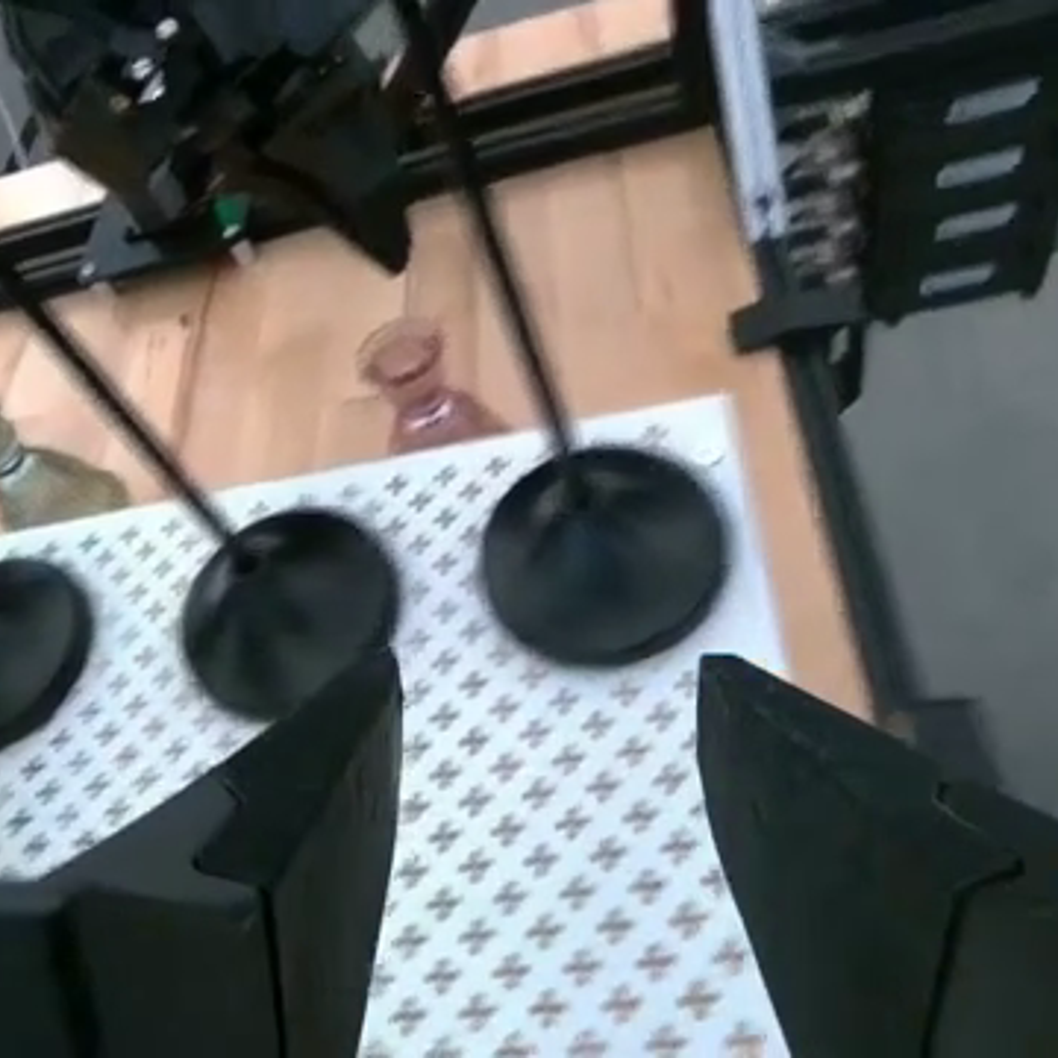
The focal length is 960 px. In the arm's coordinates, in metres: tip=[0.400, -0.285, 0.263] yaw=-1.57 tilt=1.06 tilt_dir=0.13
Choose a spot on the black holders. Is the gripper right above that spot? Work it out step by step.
Black holders: pixel (292, 612)
Where the gripper would land: (652, 990)
Error right in the image ≈ -0.087 m
Error up in the image ≈ 0.100 m
Image right, in the arm's axes = (cos(yaw), sin(yaw)) = (cos(-1.57), sin(-1.57)) = (0.001, -1.000)
Image up, in the arm's axes = (-sin(yaw), cos(yaw)) = (1.000, 0.001)
Move = error right · image right + error up · image up = -0.087 · (0.001, -1.000) + 0.100 · (1.000, 0.001) = (0.100, 0.087) m
Goal = tip + move = (0.400, -0.285) + (0.100, 0.087) = (0.500, -0.198) m
Length of the move = √(0.100² + 0.087²) = 0.133 m
Lined up (within 0.02 m)? 0.133 ≥ 0.02, so no
